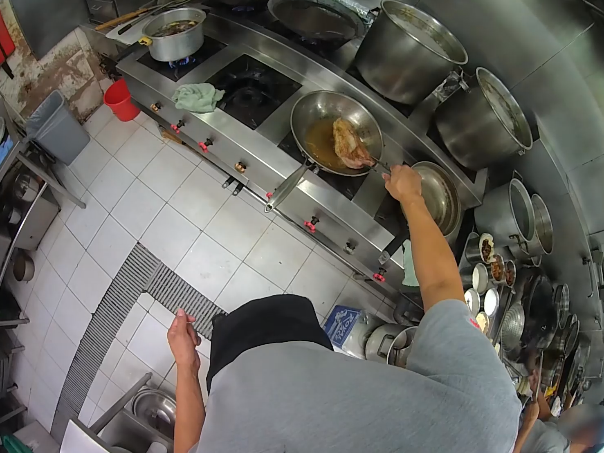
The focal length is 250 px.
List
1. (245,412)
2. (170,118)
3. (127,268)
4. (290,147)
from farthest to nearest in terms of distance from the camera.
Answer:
(127,268)
(170,118)
(290,147)
(245,412)

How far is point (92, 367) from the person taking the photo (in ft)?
3.345

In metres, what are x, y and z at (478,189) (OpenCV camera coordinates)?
(0.755, -0.165, 0.875)

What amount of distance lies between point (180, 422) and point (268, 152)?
2.634 ft

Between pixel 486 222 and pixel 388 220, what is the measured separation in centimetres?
47.8

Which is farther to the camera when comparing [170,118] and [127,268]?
[127,268]

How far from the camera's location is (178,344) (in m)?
0.434

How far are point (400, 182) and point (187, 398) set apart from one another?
673 mm

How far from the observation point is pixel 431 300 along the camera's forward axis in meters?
0.375

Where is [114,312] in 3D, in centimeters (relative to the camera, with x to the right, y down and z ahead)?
(-116.5, 53.0, 117.3)

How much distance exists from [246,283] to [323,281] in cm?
47.3

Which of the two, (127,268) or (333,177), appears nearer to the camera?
(333,177)

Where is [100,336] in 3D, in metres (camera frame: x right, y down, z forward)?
(-1.273, 0.688, 1.086)

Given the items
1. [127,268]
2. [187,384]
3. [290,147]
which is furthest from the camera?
[127,268]

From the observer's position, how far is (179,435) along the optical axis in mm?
312

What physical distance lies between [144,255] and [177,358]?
113.3cm

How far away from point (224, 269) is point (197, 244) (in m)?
0.217

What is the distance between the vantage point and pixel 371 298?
1605 millimetres

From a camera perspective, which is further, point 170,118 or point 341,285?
point 341,285

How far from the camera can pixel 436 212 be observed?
2.896 feet

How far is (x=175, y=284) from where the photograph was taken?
1330 millimetres

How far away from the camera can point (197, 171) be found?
1465 mm

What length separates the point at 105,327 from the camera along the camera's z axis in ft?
3.688
